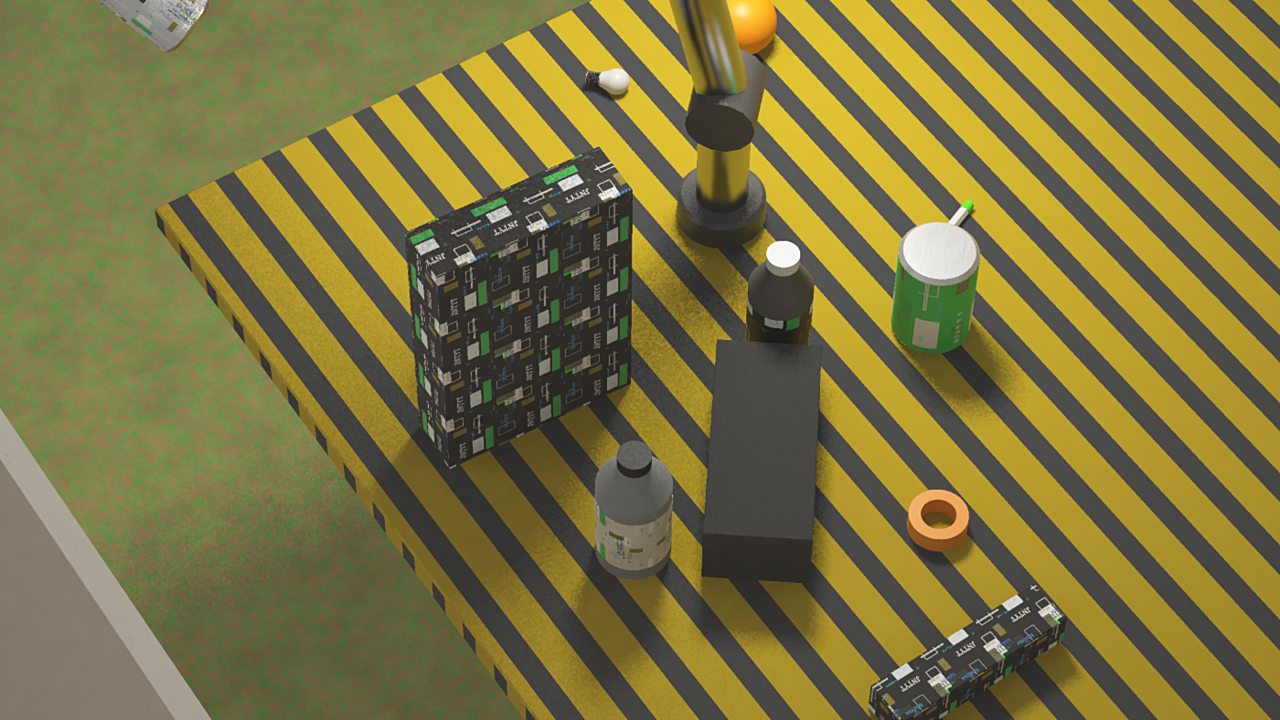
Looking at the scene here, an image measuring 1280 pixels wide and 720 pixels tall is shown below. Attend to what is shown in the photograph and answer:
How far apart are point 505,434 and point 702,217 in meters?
0.299

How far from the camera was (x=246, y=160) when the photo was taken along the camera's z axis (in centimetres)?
422.3

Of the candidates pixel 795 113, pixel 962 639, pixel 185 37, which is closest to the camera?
pixel 962 639

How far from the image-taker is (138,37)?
4.351m

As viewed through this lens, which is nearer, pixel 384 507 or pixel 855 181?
pixel 384 507

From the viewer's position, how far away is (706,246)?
311.4 cm

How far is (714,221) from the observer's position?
3.093 meters

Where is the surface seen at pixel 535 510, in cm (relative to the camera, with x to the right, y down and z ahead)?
(-9.3, 13.4, 293.5)

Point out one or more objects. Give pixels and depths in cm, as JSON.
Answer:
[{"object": "bulb", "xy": [609, 80], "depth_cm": 321.7}]

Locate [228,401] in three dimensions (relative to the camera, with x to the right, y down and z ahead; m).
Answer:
(-0.500, 0.050, 3.992)

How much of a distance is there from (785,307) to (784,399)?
0.277 ft

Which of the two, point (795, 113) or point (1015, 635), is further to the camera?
point (795, 113)

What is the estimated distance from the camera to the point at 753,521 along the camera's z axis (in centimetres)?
284.7

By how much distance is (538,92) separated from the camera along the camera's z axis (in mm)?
3235

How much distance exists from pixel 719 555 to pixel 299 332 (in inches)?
18.57

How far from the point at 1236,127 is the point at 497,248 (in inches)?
33.38

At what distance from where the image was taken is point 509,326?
2.848 metres

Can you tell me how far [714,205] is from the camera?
309.1 centimetres
